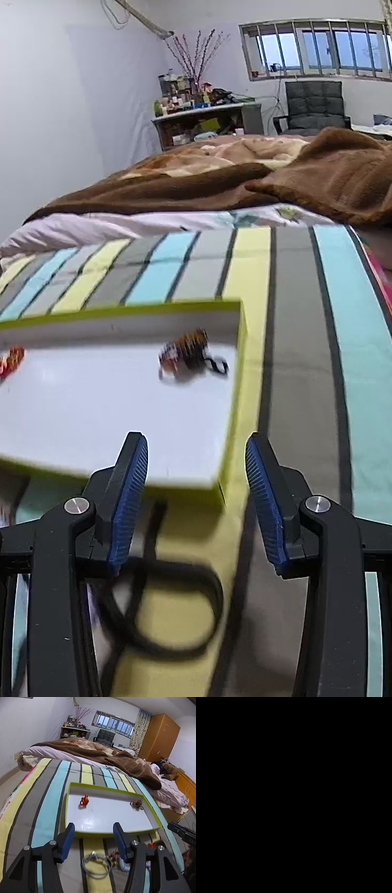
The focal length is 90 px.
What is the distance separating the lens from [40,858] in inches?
2.15

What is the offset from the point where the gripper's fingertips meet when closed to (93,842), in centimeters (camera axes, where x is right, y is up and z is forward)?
(-0.1, -5.5, 4.7)

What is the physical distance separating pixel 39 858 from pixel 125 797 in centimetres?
31.0

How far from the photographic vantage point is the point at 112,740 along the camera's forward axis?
7.324ft

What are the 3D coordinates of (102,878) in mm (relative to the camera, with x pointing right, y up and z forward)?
(10, -149, 116)

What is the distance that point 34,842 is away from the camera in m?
0.127

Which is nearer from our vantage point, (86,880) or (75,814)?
(86,880)

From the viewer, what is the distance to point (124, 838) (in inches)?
3.18

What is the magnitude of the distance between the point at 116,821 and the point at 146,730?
2865 mm

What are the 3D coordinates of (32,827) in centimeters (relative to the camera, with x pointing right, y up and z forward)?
(-13.3, -6.5, 14.5)

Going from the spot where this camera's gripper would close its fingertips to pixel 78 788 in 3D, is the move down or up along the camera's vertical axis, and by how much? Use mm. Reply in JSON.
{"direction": "up", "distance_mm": 62}

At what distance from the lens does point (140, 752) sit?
86.54 inches

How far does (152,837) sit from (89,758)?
699 mm

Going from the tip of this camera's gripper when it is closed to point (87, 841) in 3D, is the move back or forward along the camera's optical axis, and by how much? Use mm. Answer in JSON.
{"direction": "forward", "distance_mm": 43}

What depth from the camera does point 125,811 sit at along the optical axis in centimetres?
27.9

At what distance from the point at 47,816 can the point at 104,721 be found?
2924mm

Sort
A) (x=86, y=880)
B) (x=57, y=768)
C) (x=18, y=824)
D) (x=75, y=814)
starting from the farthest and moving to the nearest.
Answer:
(x=57, y=768), (x=75, y=814), (x=18, y=824), (x=86, y=880)

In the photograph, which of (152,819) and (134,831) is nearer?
(134,831)

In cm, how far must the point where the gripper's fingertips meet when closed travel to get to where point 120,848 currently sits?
5.7

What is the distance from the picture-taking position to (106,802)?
0.280m

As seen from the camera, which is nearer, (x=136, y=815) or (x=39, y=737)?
(x=136, y=815)

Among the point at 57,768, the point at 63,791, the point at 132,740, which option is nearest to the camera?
the point at 63,791

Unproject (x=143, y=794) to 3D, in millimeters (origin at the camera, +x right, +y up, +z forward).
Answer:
(230, 5, 432)

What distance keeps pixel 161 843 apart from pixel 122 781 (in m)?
0.330

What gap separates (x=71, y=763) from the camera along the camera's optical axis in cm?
42.7

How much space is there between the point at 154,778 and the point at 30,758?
927 millimetres

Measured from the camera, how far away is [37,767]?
317 millimetres
